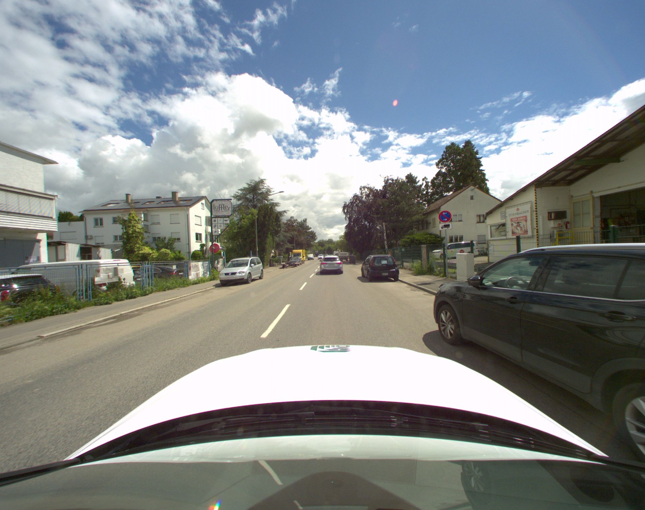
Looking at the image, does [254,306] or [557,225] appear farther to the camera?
[557,225]

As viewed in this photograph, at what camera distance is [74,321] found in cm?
671

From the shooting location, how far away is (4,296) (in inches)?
290

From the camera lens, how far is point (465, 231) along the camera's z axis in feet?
106

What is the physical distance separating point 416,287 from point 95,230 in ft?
155

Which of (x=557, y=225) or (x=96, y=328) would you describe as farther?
(x=557, y=225)

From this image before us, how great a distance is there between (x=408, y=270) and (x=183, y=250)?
112ft

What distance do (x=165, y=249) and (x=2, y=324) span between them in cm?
2828

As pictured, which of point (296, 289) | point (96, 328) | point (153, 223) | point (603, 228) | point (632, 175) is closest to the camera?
point (96, 328)

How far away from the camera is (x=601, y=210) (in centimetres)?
1377

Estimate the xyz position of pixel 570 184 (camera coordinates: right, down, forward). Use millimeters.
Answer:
(15168, -4213, 15028)

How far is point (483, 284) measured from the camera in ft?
10.8

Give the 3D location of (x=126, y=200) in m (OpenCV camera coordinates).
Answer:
(-33.11, -8.57, 39.73)

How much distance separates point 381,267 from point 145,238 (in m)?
34.6

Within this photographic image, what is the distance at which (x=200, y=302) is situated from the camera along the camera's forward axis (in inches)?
336

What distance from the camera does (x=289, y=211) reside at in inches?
1573

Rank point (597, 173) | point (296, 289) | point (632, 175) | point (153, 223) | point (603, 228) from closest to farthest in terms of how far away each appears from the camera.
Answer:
point (296, 289) → point (632, 175) → point (597, 173) → point (603, 228) → point (153, 223)

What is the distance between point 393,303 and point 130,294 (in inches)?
427

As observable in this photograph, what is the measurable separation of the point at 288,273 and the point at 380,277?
10640mm

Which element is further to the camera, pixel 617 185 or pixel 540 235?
pixel 540 235

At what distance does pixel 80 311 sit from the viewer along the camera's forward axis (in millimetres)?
7838

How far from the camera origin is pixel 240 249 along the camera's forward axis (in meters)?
32.7

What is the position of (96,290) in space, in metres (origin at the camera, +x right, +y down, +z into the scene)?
(-8.80, 1.38, 9.20)
